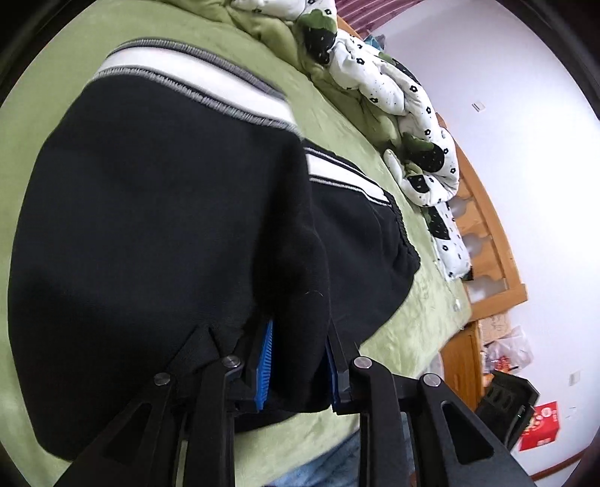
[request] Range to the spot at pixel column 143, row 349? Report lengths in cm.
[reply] It's roughly 9.1 cm from the lens.
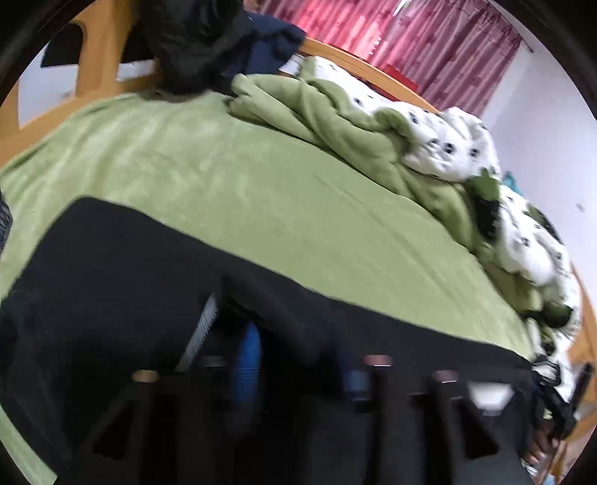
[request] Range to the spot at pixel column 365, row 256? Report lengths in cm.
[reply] It's roughly 28.0 cm from the lens.
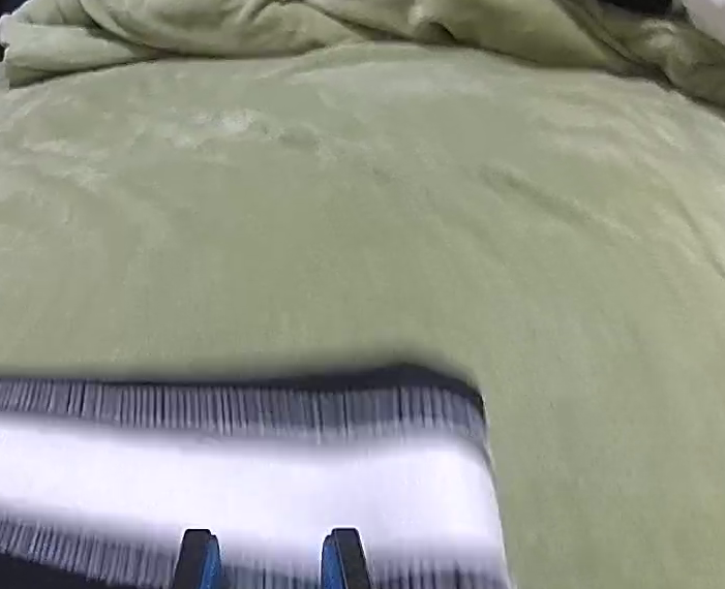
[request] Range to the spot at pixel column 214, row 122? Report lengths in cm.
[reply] It's roughly 47.4 cm from the lens.
